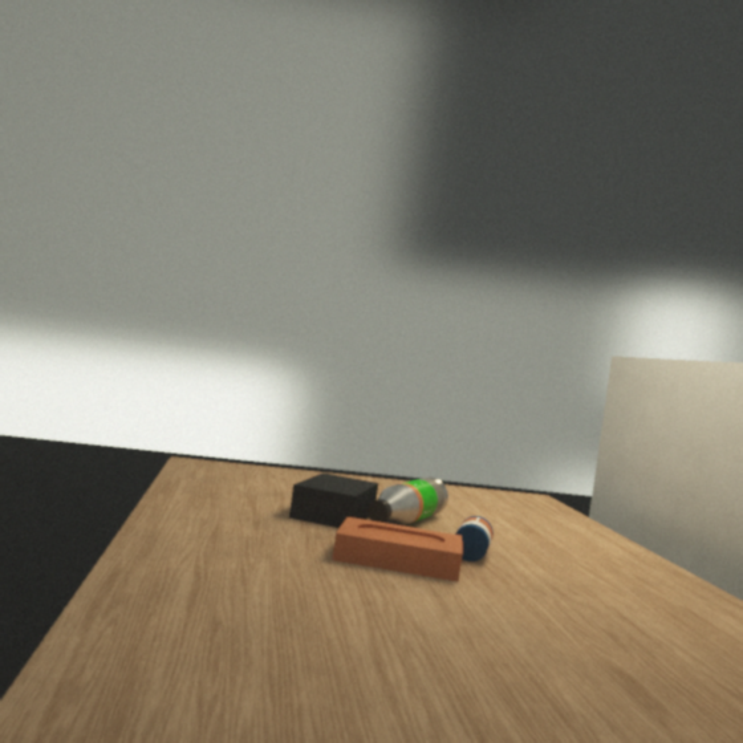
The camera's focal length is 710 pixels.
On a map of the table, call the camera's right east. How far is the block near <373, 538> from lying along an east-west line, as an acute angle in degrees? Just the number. 7
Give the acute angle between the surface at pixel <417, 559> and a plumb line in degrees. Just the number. 0
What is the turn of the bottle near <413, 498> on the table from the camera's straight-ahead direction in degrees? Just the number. 28
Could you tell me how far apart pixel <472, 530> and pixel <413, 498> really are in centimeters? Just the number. 13
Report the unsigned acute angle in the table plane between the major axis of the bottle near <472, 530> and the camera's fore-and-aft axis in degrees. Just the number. 15
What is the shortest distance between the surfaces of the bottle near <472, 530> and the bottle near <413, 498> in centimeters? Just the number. 7
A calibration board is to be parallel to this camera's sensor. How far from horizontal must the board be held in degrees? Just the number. 88
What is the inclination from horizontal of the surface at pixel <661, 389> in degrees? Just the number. 90
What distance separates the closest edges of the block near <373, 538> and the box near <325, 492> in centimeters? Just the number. 6
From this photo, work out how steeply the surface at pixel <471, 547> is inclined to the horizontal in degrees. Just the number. 90
